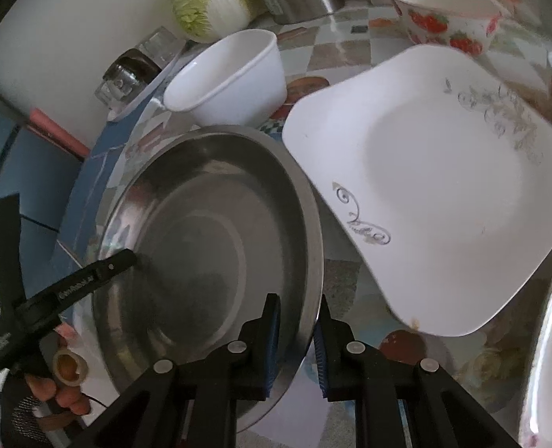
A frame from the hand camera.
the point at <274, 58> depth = 15.6 cm.
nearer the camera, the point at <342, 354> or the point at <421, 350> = The point at <342, 354>.
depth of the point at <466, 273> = 8.7 cm.
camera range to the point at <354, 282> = 12.3 cm.
